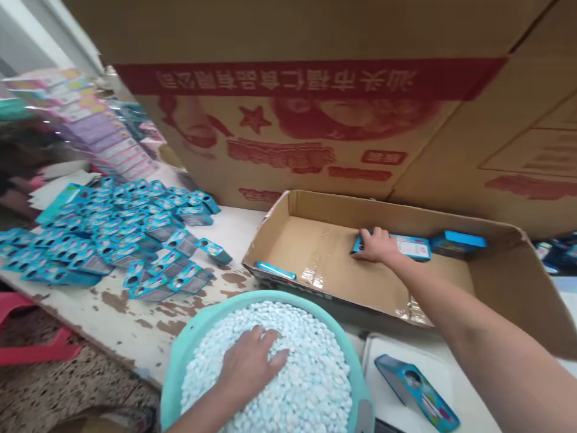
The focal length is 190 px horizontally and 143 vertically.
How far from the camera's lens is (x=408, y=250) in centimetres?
53.1

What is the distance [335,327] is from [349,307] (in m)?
0.104

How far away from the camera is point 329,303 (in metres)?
0.444

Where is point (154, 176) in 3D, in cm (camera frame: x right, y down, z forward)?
(-59.0, -23.5, 79.2)

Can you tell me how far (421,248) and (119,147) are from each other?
3.616ft

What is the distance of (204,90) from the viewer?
30.6 cm

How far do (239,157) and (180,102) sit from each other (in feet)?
0.536

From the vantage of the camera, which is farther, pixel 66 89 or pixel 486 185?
pixel 66 89

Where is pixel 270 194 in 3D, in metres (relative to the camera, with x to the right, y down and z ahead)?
(-0.057, -0.087, 0.561)

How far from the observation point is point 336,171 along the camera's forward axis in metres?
0.433

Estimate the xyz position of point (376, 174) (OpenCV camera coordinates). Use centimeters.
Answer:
(18.6, -12.0, 41.8)

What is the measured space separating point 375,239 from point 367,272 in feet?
0.433

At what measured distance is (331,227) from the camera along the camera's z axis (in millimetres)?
605

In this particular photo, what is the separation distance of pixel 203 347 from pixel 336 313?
286 millimetres

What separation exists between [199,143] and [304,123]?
244mm

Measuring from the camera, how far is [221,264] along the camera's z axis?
546 mm

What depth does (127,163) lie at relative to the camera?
71.8cm

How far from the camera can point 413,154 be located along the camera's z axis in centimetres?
35.7

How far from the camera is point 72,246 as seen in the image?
48.1 cm
